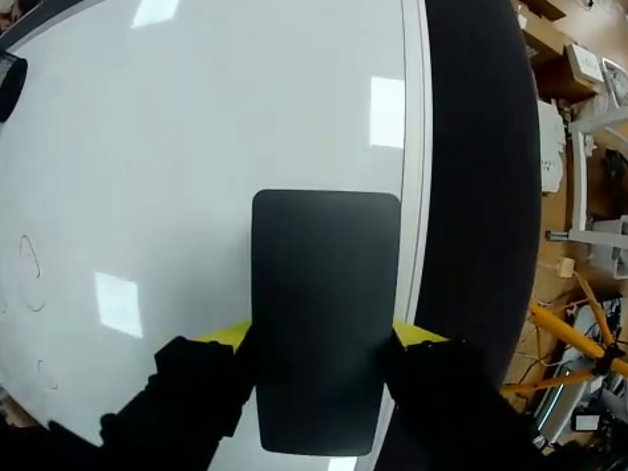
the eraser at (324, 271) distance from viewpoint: 90 millimeters.
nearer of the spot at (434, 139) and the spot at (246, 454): The spot at (434, 139).
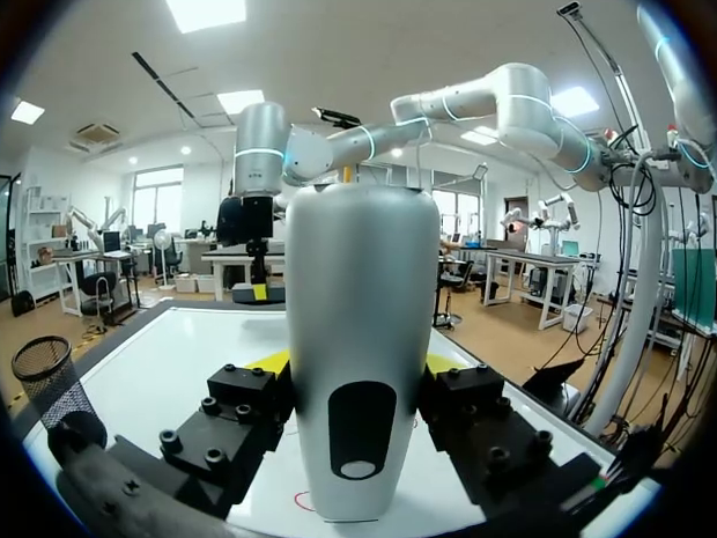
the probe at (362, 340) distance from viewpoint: 73 millimeters.
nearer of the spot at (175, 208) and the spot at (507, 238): The spot at (175, 208).
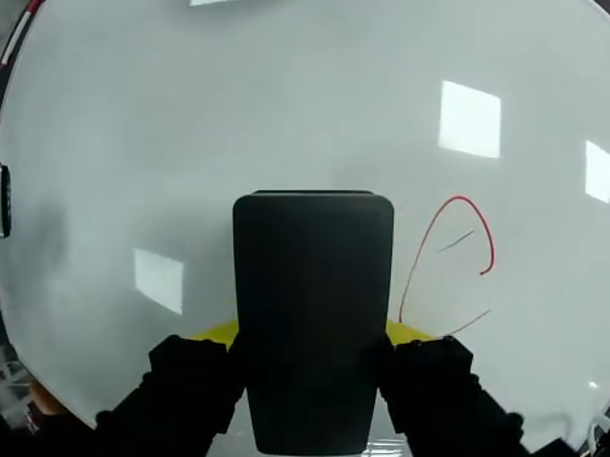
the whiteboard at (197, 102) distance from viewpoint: 135 millimeters.
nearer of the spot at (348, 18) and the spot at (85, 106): The spot at (348, 18).
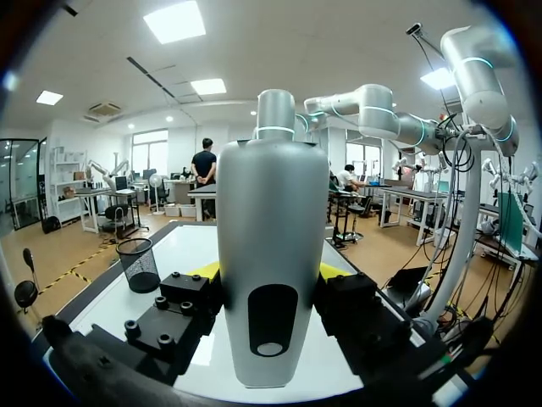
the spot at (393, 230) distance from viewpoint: 2754 millimeters.
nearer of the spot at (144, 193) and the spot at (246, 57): The spot at (246, 57).
